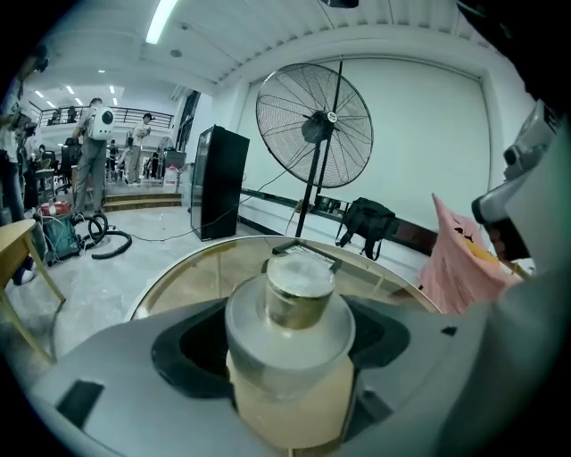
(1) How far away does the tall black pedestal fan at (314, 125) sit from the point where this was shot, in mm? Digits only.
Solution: 678
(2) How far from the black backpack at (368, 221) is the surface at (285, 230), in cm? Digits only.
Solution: 93.6
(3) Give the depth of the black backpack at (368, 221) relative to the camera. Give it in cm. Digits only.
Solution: 110.0
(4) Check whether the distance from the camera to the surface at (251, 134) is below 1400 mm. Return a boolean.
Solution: False
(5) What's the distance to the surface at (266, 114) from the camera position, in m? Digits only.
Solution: 0.569
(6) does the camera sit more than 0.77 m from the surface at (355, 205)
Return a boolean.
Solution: True
